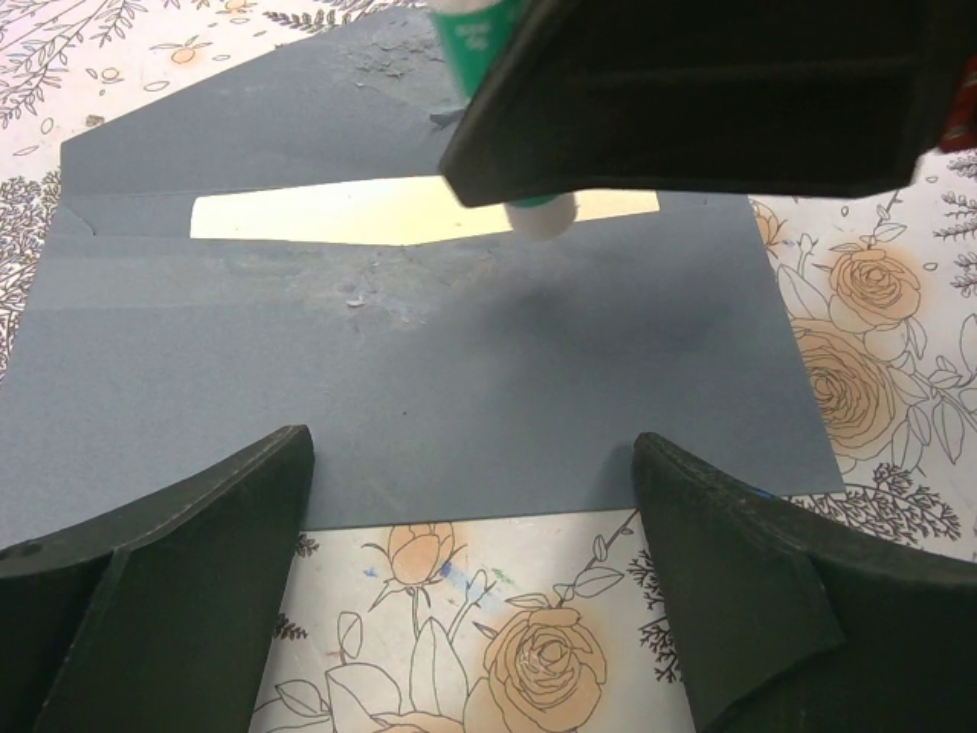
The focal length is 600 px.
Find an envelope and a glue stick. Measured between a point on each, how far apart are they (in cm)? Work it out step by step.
Envelope: pixel (473, 374), depth ≈ 16.3 cm
Glue stick: pixel (473, 26), depth ≈ 9.9 cm
Difference across the image ≈ 5.8 cm
Depth difference = 16.3 − 9.9 = 6.4 cm
Distance = √(difference across the image² + depth difference²) = √(5.8² + 6.4²) = 8.6 cm
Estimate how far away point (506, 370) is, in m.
0.16
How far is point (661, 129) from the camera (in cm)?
10.3
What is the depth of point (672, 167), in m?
0.11
